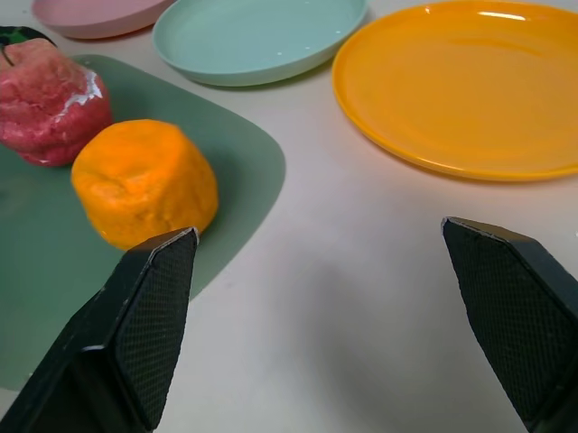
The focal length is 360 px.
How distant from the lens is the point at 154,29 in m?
0.332

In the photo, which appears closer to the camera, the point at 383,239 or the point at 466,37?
the point at 383,239

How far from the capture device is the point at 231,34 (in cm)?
33.1

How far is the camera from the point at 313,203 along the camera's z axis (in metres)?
0.205

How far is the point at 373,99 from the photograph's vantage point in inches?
9.75

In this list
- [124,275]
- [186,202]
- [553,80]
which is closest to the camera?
[124,275]

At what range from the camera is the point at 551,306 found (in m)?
0.060

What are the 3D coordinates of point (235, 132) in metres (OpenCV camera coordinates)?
(-0.035, -0.059, 0.251)

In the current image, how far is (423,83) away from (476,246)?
0.206 metres

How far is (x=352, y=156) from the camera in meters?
0.223

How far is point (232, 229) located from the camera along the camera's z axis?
0.202m

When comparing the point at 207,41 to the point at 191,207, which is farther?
the point at 207,41

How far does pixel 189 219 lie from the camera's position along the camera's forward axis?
17.6 centimetres

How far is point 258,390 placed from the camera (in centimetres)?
14.9

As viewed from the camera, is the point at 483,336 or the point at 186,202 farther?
the point at 186,202

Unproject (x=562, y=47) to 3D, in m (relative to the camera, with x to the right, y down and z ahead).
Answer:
(0.198, -0.121, 0.253)

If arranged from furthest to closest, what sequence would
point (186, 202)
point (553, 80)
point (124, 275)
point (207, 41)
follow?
point (207, 41) > point (553, 80) > point (186, 202) > point (124, 275)

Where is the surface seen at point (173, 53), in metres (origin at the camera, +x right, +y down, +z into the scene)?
(-0.101, -0.148, 0.323)

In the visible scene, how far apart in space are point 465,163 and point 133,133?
0.585 ft

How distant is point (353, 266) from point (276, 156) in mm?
93

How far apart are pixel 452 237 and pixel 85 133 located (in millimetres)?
233

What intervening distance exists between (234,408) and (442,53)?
0.277m

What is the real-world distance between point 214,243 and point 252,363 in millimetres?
70
